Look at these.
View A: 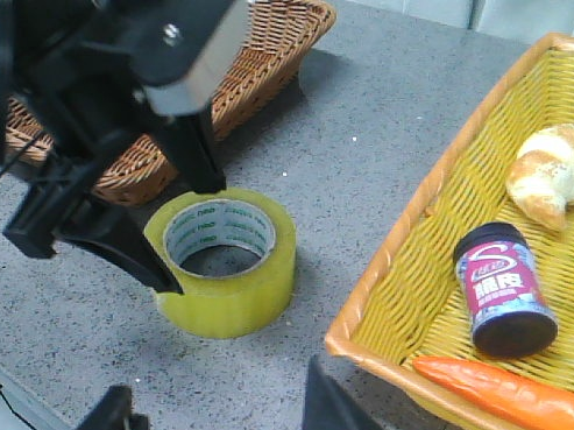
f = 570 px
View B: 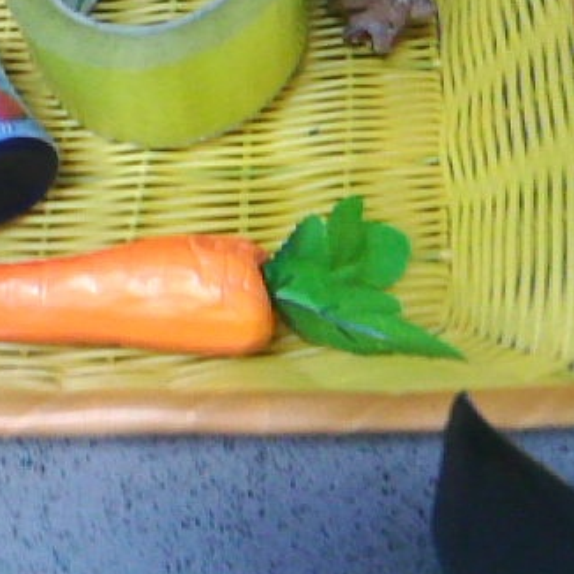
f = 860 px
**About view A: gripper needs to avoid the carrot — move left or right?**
left

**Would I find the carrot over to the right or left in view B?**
left

